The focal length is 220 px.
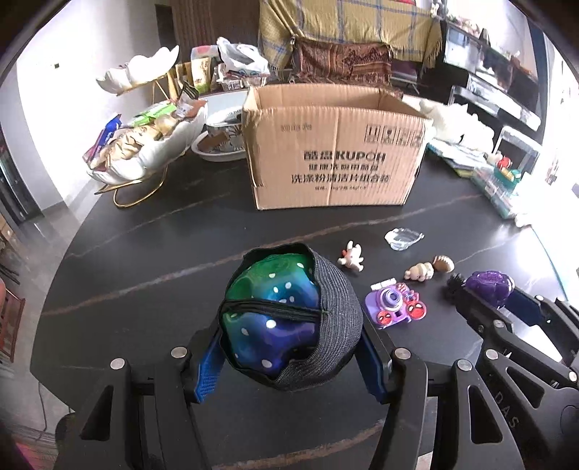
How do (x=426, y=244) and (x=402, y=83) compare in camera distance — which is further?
(x=402, y=83)

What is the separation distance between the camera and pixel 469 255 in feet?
0.854

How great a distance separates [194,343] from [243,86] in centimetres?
145.9

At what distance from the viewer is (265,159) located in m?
0.253

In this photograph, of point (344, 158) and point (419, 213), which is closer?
point (344, 158)

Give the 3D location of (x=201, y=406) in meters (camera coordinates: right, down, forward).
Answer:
(-0.086, 0.151, 0.166)

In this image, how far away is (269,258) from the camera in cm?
9.2

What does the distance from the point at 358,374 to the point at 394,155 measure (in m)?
0.259

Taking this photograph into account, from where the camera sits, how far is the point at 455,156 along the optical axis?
402mm

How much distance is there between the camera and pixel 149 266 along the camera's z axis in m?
0.269

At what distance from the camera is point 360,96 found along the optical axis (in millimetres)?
298

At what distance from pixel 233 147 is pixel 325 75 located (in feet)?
4.255

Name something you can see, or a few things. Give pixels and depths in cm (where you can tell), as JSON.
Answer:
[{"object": "white shell-shaped rack", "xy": [145, 145], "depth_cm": 25.6}, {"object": "bowl", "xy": [224, 147], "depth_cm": 41.4}, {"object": "grey knit pouch", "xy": [286, 318], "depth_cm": 7.1}, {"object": "clear dish", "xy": [404, 239]}, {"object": "open cardboard box", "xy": [333, 152], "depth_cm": 24.7}, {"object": "black table", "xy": [145, 253], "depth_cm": 28.4}]

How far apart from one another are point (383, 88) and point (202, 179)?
141.3cm

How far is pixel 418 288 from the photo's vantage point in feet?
0.774

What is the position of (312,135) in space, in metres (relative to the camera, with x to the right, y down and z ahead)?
(0.025, -0.132, 0.230)

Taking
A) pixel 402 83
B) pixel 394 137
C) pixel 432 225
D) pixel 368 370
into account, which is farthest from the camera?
pixel 402 83

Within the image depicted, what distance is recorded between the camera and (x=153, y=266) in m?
0.270
